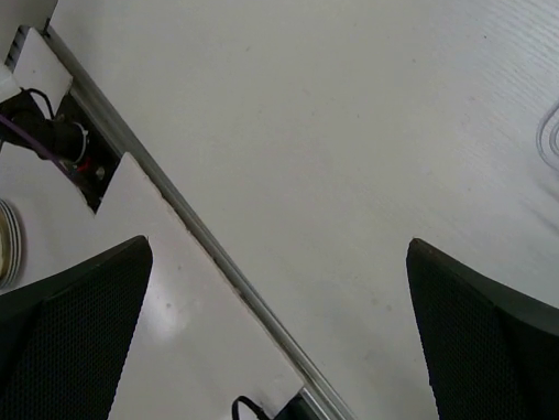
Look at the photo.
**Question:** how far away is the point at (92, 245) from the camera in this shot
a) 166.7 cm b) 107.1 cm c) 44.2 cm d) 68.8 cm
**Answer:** d)

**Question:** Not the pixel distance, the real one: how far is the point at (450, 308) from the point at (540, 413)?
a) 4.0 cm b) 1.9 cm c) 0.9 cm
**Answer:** a)

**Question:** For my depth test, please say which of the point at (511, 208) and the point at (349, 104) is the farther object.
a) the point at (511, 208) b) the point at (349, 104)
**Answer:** b)

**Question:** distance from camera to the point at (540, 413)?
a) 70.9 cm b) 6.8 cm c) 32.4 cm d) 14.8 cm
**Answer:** b)

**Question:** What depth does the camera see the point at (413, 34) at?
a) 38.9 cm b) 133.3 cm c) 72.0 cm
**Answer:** a)

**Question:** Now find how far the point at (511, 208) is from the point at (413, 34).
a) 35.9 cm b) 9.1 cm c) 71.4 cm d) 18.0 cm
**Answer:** d)

